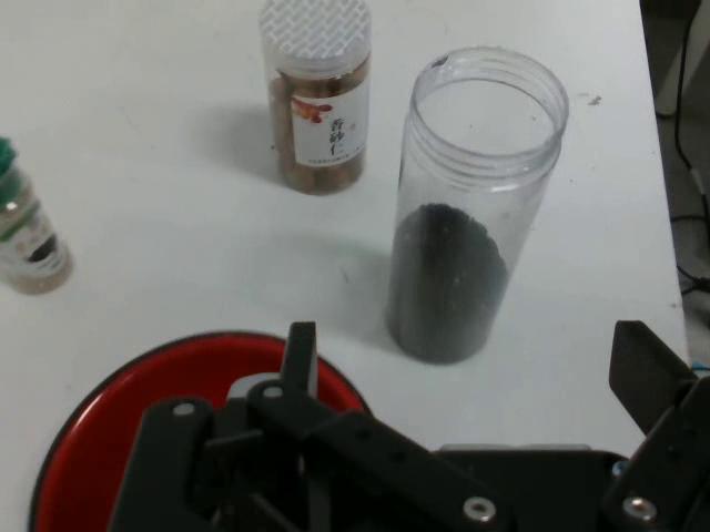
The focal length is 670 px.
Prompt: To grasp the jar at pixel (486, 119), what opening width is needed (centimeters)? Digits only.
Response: 6.0

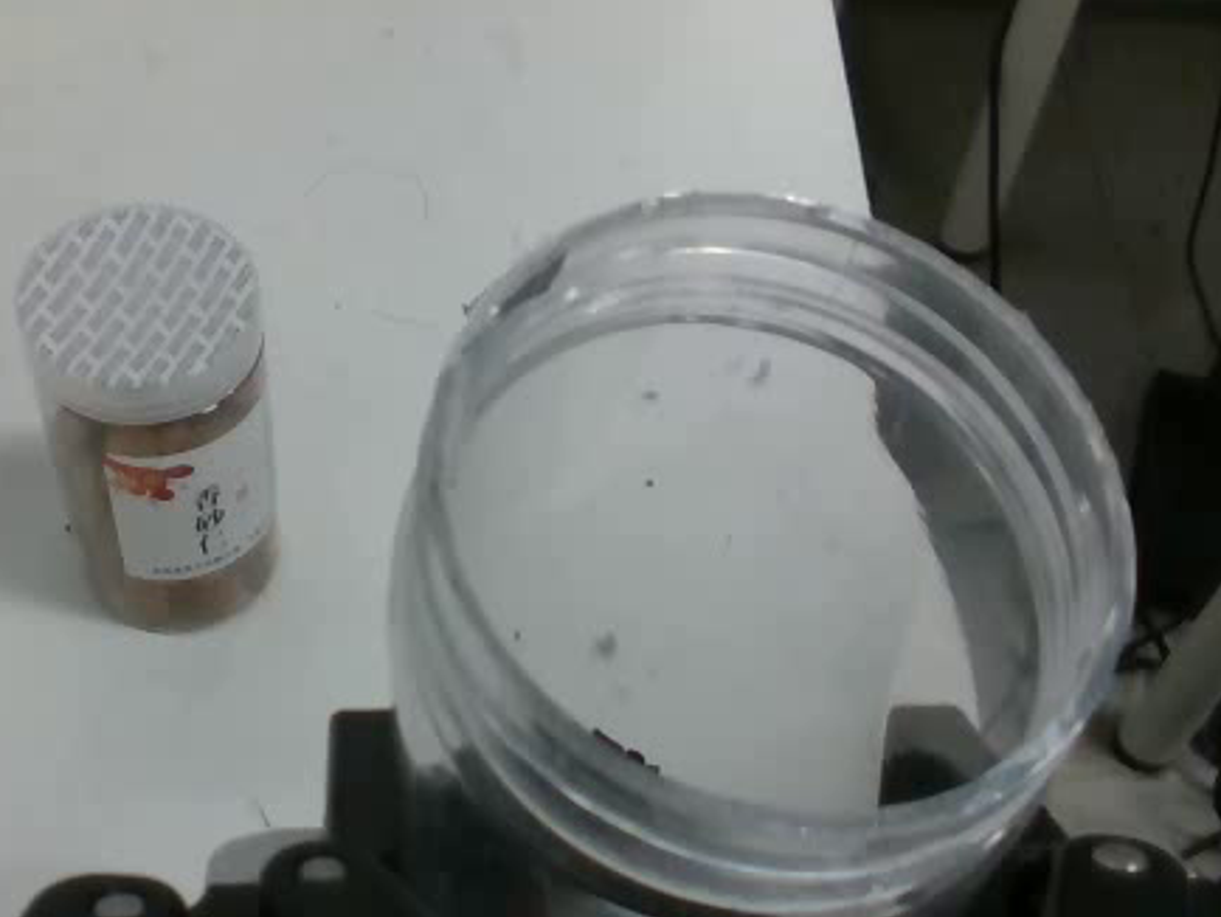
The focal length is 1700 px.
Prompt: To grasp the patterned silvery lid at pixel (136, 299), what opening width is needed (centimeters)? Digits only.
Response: 6.1

